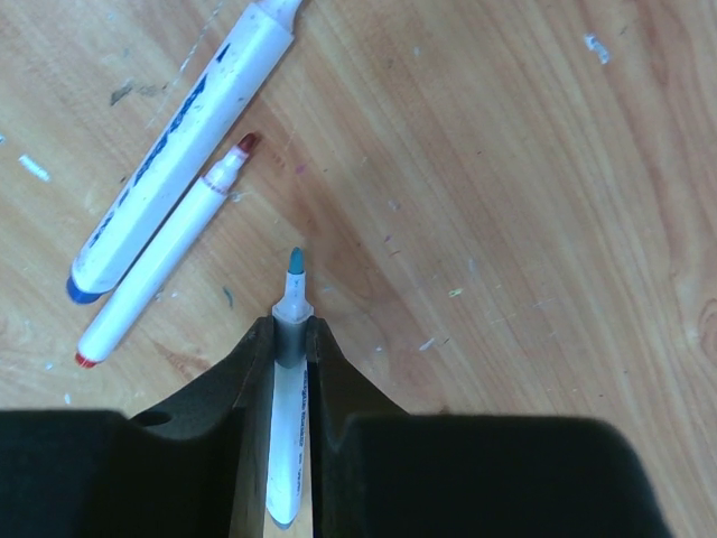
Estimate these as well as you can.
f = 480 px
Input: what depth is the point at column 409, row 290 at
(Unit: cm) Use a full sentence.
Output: The point at column 409, row 290 sits 15.4cm from the camera.
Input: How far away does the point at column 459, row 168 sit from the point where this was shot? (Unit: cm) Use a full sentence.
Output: The estimated depth of the point at column 459, row 168 from the camera is 13.9cm.
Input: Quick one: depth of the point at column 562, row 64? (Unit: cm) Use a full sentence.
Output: The point at column 562, row 64 lies at roughly 13.1cm from the camera.
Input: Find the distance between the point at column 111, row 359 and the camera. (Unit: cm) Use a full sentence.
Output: In camera coordinates, the point at column 111, row 359 has a depth of 14.9cm.
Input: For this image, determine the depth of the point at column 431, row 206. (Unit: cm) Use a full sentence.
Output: The point at column 431, row 206 has a depth from the camera of 14.3cm.
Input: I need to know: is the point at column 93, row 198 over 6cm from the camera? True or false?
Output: true
